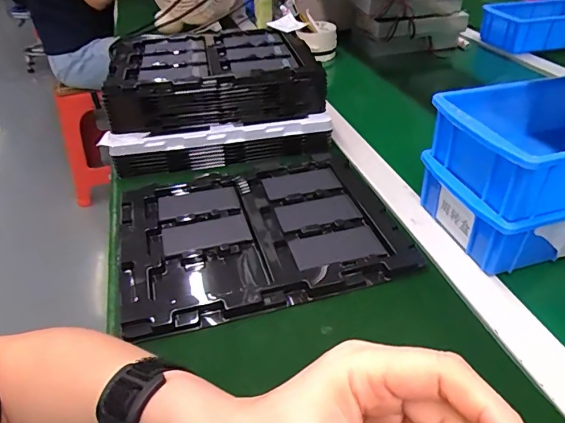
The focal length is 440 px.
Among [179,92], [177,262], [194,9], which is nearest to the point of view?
[177,262]

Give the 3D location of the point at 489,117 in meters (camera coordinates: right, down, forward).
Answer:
(0.219, -0.100, 0.463)

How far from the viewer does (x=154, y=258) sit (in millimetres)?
422

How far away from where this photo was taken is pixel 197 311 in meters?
0.374

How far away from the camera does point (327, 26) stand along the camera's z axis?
0.872m

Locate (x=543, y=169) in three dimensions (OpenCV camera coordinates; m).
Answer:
(0.196, -0.032, 0.328)

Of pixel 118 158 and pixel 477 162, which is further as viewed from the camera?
pixel 118 158

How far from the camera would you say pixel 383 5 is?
842mm

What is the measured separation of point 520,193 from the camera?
0.344 m

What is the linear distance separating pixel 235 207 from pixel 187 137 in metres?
0.127

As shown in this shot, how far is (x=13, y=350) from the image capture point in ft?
0.976

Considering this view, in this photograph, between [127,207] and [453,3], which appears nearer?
[127,207]

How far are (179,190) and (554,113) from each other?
425 millimetres

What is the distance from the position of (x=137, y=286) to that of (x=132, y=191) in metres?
0.153

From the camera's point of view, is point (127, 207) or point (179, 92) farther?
point (179, 92)

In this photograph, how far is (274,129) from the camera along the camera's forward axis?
0.572 metres

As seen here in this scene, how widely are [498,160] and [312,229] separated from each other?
184mm

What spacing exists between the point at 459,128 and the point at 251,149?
267 millimetres

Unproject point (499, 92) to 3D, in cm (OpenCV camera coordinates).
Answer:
(21.5, -11.8, 43.4)

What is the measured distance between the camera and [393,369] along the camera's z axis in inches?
6.76

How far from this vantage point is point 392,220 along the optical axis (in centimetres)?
46.0

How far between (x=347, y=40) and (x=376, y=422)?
84.8 cm

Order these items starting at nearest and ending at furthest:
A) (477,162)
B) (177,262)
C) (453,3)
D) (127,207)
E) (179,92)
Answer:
(477,162), (177,262), (127,207), (179,92), (453,3)
